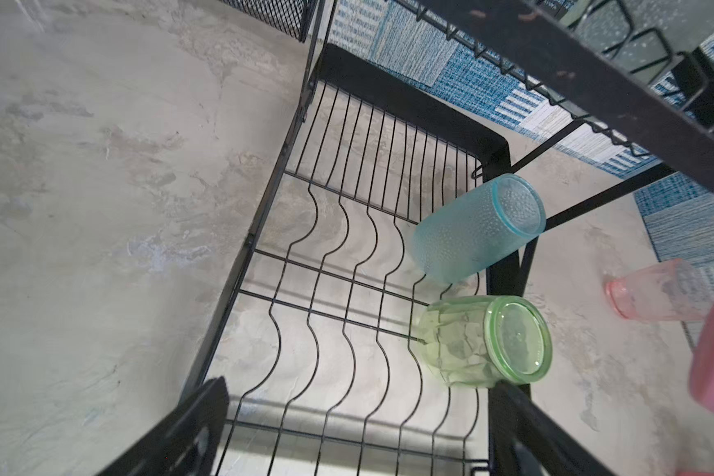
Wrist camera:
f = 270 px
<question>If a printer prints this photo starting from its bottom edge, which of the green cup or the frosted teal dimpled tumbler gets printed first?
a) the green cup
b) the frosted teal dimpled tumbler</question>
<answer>a) the green cup</answer>
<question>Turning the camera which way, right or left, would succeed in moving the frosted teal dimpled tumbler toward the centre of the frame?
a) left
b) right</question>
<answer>b) right</answer>
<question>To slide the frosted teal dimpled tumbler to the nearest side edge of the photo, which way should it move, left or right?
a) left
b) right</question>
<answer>b) right</answer>
